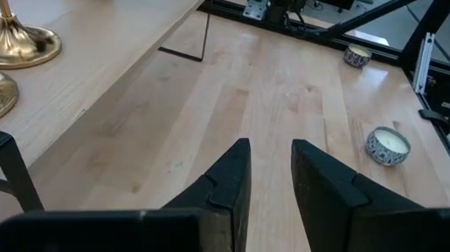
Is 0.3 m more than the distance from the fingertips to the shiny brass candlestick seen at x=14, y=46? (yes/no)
yes
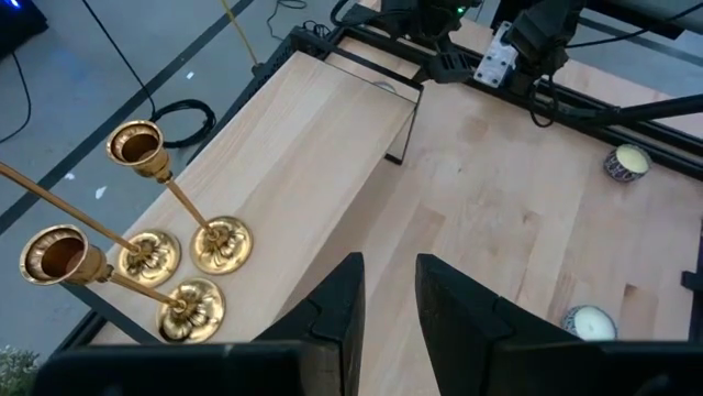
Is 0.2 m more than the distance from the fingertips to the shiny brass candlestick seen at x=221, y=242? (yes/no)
no
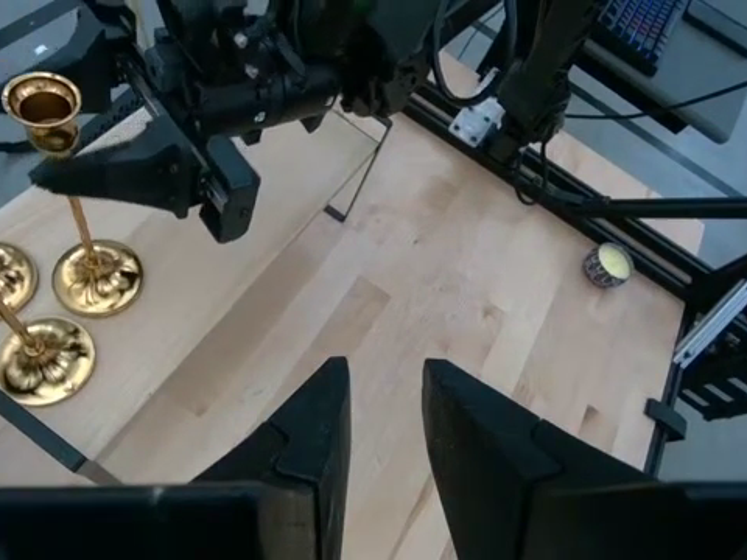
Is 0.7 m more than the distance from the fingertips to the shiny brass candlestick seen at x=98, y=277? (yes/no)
yes
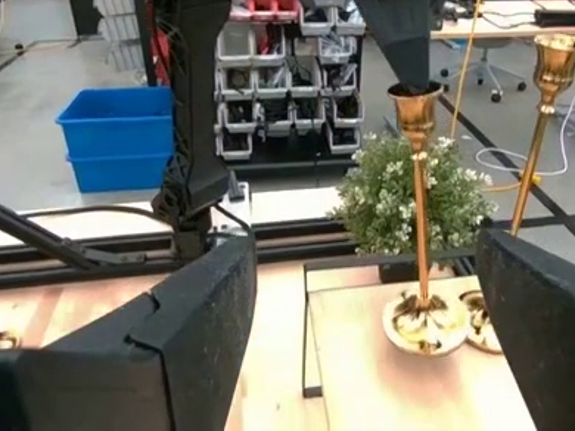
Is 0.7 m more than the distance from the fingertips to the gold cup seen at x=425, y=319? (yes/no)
yes
